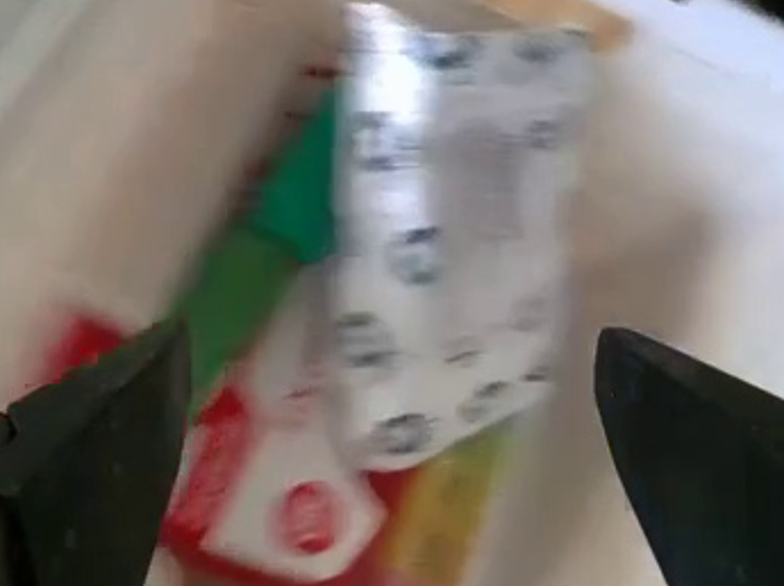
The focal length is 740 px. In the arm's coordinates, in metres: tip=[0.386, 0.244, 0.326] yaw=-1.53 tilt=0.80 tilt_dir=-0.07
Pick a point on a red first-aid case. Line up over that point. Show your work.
Red first-aid case: at (269, 505)
Going straight down, the gripper lands at: (307, 508)
Gap right in the picture ≈ -0.017 m
Gap up in the picture ≈ 0.001 m
Picture right, in the arm's axes = (cos(yaw), sin(yaw)) = (cos(-1.53), sin(-1.53)) = (0.041, -0.999)
Picture up, in the arm's axes = (-sin(yaw), cos(yaw)) = (0.999, 0.041)
Move = gap right × picture right + gap up × picture up = -0.017 × (0.041, -0.999) + 0.001 × (0.999, 0.041) = (0.000, 0.017) m
Target = tip + move = (0.386, 0.244) + (0.000, 0.017) = (0.386, 0.261) m
Distance to move = √(0.000² + 0.017²) = 0.017 m
Lined up before the move (within 0.02 m)? 0.017 < 0.02, so yes
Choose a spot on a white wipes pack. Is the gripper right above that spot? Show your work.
White wipes pack: at (460, 230)
Going straight down, the gripper lands at: (307, 508)
Gap right in the picture ≈ 0.055 m
Gap up in the picture ≈ 0.099 m
Picture right, in the arm's axes = (cos(yaw), sin(yaw)) = (cos(-1.53), sin(-1.53)) = (0.041, -0.999)
Picture up, in the arm's axes = (-sin(yaw), cos(yaw)) = (0.999, 0.041)
Move = gap right × picture right + gap up × picture up = 0.055 × (0.041, -0.999) + 0.099 × (0.999, 0.041) = (0.101, -0.051) m
Target = tip + move = (0.386, 0.244) + (0.101, -0.051) = (0.487, 0.193) m
Distance to move = √(0.101² + (-0.051)²) = 0.113 m
Lined up (within 0.02 m)? 0.113 ≥ 0.02, so no
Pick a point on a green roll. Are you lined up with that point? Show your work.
Green roll: at (255, 253)
Going straight down, the gripper lands at: (307, 508)
Gap right in the picture ≈ -0.027 m
Gap up in the picture ≈ 0.103 m
Picture right, in the arm's axes = (cos(yaw), sin(yaw)) = (cos(-1.53), sin(-1.53)) = (0.041, -0.999)
Picture up, in the arm's axes = (-sin(yaw), cos(yaw)) = (0.999, 0.041)
Move = gap right × picture right + gap up × picture up = -0.027 × (0.041, -0.999) + 0.103 × (0.999, 0.041) = (0.102, 0.031) m
Target = tip + move = (0.386, 0.244) + (0.102, 0.031) = (0.488, 0.275) m
Distance to move = √(0.102² + 0.031²) = 0.107 m
Lined up (within 0.02 m)? 0.107 ≥ 0.02, so no
